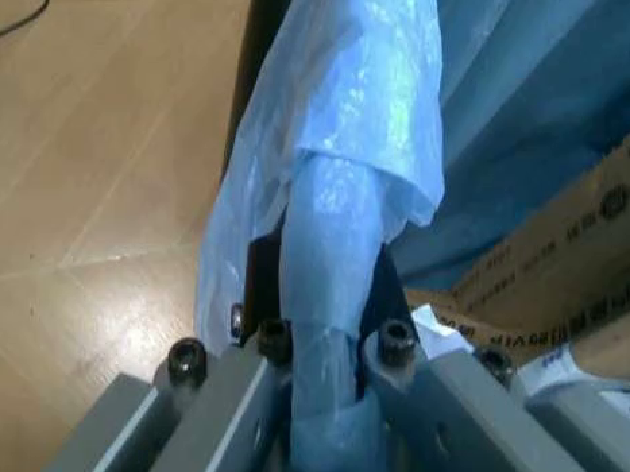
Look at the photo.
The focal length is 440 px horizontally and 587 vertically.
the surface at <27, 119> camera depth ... 75.8 cm
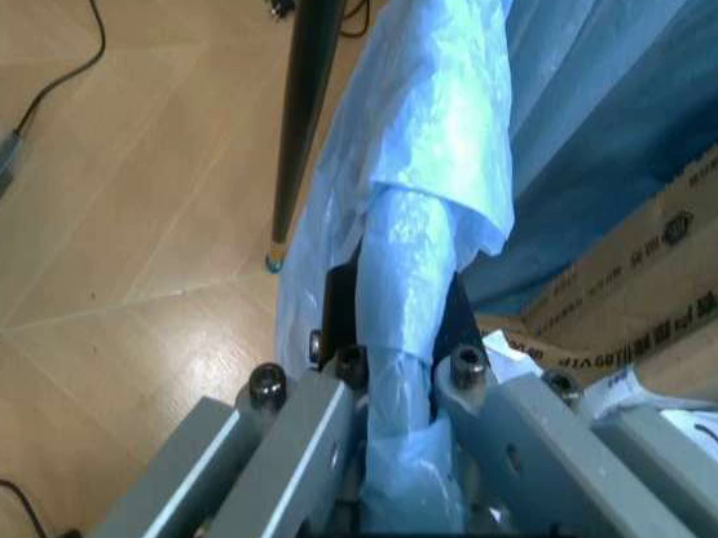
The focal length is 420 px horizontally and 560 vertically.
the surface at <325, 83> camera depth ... 44.0 cm
